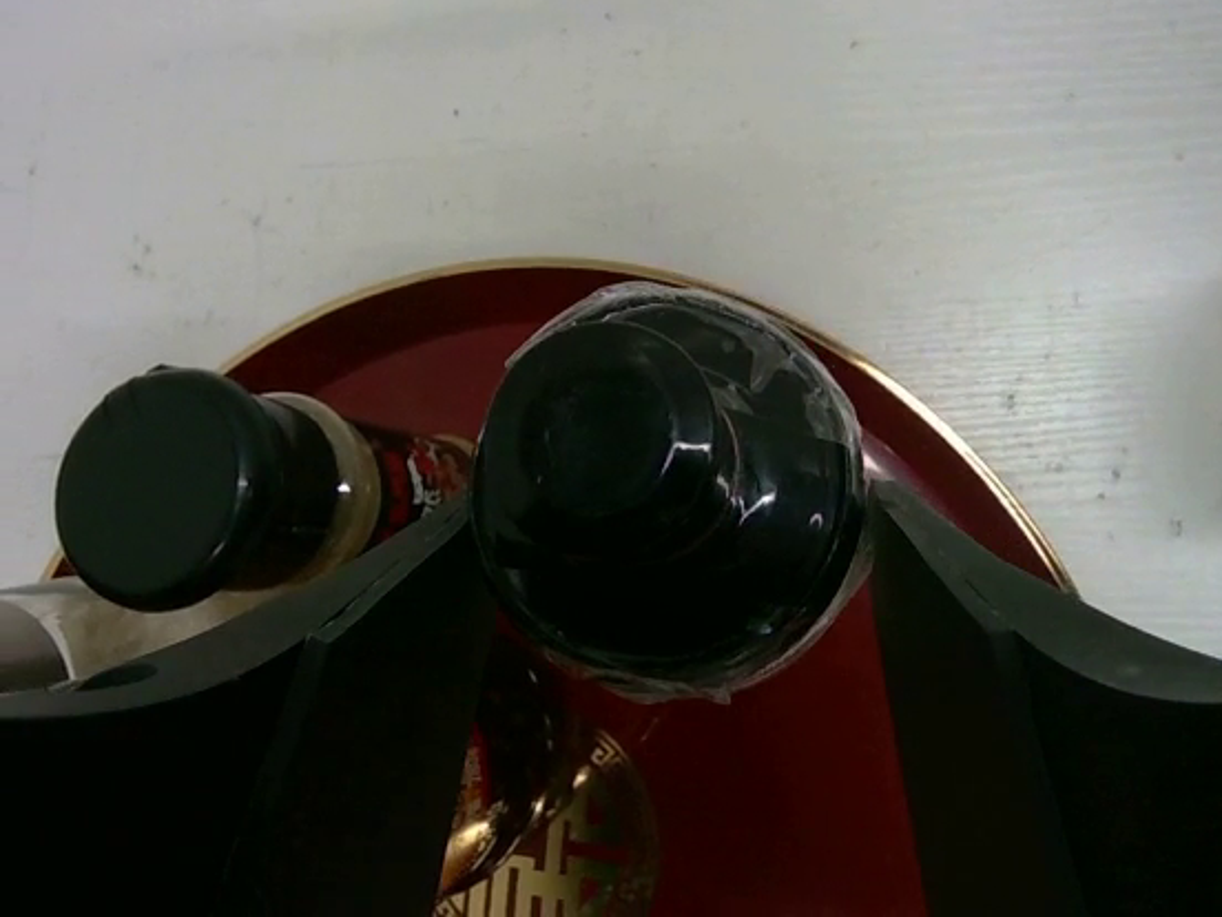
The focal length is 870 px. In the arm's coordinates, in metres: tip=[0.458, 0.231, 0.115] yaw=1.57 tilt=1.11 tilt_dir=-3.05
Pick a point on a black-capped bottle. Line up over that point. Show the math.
Black-capped bottle: at (667, 497)
Spot straight below the gripper: (683, 505)
Error right in the picture ~ 0.008 m
Error up in the picture ~ -0.003 m
Picture right, in the arm's axes = (cos(yaw), sin(yaw)) = (cos(1.57), sin(1.57)) = (0.001, 1.000)
Picture up, in the arm's axes = (-sin(yaw), cos(yaw)) = (-1.000, 0.001)
Move = error right * picture right + error up * picture up = 0.008 * (0.001, 1.000) + (-0.003) * (-1.000, 0.001) = (0.003, 0.008) m
New position = tip + move = (0.458, 0.231) + (0.003, 0.008) = (0.461, 0.239) m
Distance to move = sqrt(0.003**2 + 0.008**2) = 0.009 m
Lined up before the move (within 0.02 m)? 0.009 < 0.02, so yes
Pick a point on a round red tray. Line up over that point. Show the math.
Round red tray: at (775, 789)
Spot straight below the gripper: (683, 505)
Error right in the picture ~ 0.003 m
Error up in the picture ~ -0.063 m
Picture right, in the arm's axes = (cos(yaw), sin(yaw)) = (cos(1.57), sin(1.57)) = (0.001, 1.000)
Picture up, in the arm's axes = (-sin(yaw), cos(yaw)) = (-1.000, 0.001)
Move = error right * picture right + error up * picture up = 0.003 * (0.001, 1.000) + (-0.063) * (-1.000, 0.001) = (0.063, 0.003) m
New position = tip + move = (0.458, 0.231) + (0.063, 0.003) = (0.521, 0.234) m
Distance to move = sqrt(0.063**2 + 0.003**2) = 0.063 m
Lined up before the move (within 0.02 m)? 0.063 >= 0.02, so no
